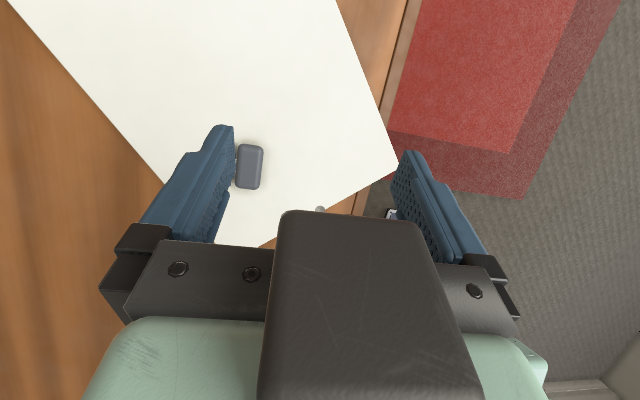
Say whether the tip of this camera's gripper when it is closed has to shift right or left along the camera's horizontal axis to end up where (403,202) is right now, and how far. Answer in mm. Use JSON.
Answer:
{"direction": "right", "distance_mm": 46}

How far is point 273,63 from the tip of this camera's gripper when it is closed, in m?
0.132

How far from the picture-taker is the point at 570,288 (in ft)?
5.428

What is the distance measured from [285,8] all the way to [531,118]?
131.5cm

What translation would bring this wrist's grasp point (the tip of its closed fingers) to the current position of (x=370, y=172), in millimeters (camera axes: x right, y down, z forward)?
(56, -6, 138)

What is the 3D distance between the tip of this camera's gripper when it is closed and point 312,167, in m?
0.124

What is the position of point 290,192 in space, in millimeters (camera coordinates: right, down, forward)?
(-32, -8, 286)

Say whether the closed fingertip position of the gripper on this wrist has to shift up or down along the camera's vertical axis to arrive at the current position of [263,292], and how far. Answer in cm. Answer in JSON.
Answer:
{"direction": "down", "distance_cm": 4.6}

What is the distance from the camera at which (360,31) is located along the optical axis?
0.797 ft

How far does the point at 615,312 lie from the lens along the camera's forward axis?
1851mm

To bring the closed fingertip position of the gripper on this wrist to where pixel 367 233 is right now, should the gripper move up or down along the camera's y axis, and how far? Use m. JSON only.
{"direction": "down", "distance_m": 0.031}

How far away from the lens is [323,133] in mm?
268

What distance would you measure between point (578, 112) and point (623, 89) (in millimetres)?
221

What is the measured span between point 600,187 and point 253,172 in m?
1.883

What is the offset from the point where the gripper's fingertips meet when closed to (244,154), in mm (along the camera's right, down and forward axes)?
(-70, -19, 94)

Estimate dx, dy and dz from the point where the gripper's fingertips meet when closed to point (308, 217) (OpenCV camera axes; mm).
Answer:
(-1, 28, -101)

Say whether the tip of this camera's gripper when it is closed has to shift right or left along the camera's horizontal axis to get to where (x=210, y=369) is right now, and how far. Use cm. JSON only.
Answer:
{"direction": "left", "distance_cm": 2.0}

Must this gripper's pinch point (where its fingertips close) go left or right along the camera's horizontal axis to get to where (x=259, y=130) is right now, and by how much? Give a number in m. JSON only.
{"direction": "left", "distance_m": 0.057}

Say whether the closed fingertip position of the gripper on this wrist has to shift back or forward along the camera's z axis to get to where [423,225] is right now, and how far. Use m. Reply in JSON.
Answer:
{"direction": "back", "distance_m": 0.035}

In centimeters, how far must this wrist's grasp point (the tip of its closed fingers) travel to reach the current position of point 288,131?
11.7
